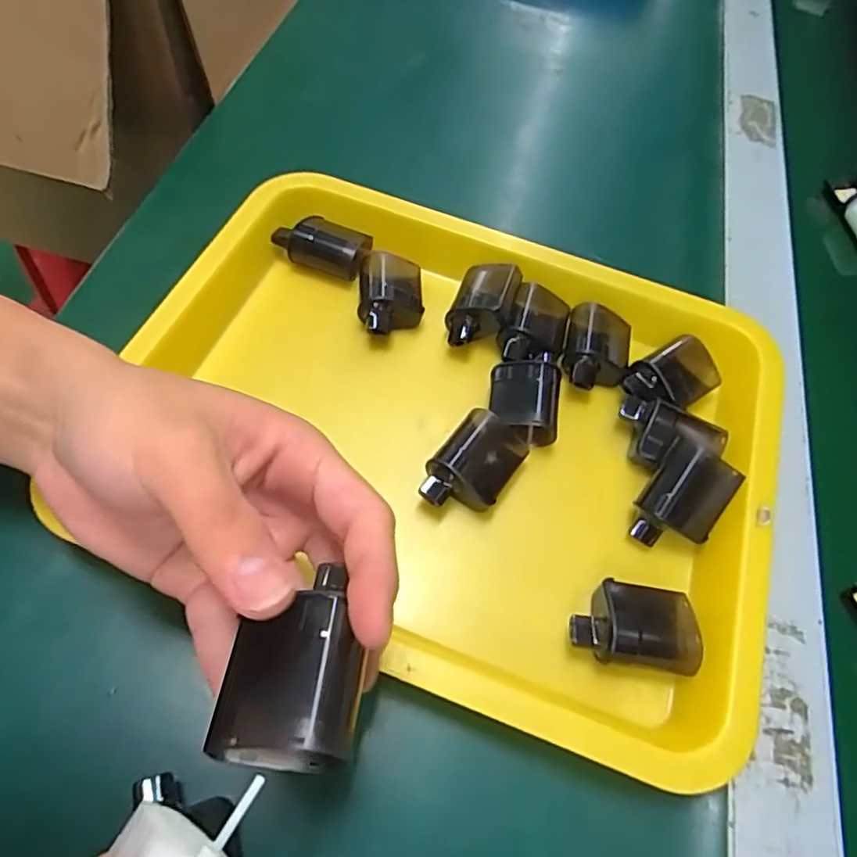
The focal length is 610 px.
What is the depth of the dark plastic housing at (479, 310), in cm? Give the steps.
Edge pixels: (501, 263), (463, 345)
True span ≈ 5.4 cm
Apparent span = √((501 − 463)² + (345 − 263)²) = 90 px
Depth = focal length × true span / apparent span = 610 × 5.4 / 90 = 36.6 cm
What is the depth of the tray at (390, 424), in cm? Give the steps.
Edge pixels: (123, 353), (771, 567)
True span ≈ 36.6 cm
Apparent span = √((771 − 123)² + (567 − 353)²) = 682 px
Depth = focal length × true span / apparent span = 610 × 36.6 / 682 = 32.7 cm
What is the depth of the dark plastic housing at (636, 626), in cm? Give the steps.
Edge pixels: (569, 623), (703, 646)
True span ≈ 6.3 cm
Apparent span = √((703 − 569)² + (646 − 623)²) = 136 px
Depth = focal length × true span / apparent span = 610 × 6.3 / 136 = 28.3 cm
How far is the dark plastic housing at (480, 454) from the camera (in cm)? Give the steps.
Edge pixels: (504, 422), (436, 507)
True span ≈ 5.5 cm
Apparent span = √((504 − 436)² + (507 − 422)²) = 109 px
Depth = focal length × true span / apparent span = 610 × 5.5 / 109 = 30.8 cm
